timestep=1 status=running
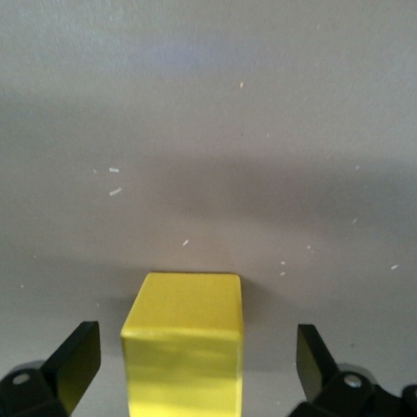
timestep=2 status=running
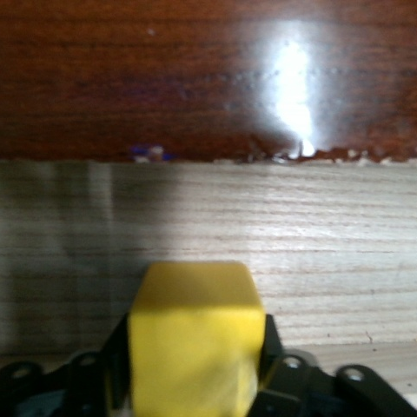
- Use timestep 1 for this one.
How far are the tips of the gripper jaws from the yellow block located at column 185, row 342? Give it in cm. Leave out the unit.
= 2.7
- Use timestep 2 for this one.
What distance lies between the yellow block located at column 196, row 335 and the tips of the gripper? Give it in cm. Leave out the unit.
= 4.1
